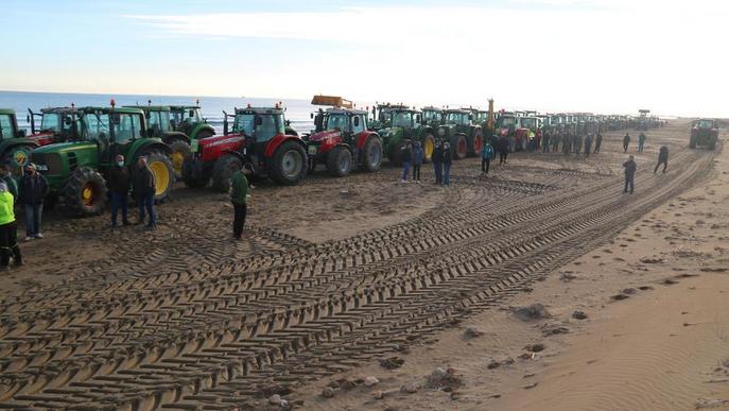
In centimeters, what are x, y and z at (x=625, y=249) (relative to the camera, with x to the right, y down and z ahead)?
(394, 66, 874)

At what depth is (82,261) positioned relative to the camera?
24.8ft

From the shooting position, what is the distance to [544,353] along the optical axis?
4.96 meters

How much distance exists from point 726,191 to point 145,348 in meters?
15.5

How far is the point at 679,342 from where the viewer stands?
15.3 feet

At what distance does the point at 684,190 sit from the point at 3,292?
15496 millimetres

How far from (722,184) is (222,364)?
17.0 metres

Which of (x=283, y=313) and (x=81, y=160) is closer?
(x=283, y=313)

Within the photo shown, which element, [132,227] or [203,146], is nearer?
[132,227]

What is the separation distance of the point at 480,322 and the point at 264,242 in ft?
13.2

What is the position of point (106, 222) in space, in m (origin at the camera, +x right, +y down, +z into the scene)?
(-4.37, 0.29, 9.81)

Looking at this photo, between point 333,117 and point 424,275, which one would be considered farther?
point 333,117

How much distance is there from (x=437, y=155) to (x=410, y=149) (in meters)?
0.77

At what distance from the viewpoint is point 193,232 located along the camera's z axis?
9.31 m

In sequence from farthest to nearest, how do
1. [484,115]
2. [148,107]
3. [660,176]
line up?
[484,115], [660,176], [148,107]

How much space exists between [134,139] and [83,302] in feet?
19.3

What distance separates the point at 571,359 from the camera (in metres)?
4.66

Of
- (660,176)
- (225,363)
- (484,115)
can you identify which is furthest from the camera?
(484,115)

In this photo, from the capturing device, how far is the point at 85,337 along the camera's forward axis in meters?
5.22

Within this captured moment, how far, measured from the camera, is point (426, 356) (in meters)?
4.99

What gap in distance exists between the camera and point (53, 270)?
7184 millimetres

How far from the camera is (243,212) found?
29.1 feet

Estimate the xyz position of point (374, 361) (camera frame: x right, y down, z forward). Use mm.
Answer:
(80, 1312, 4871)
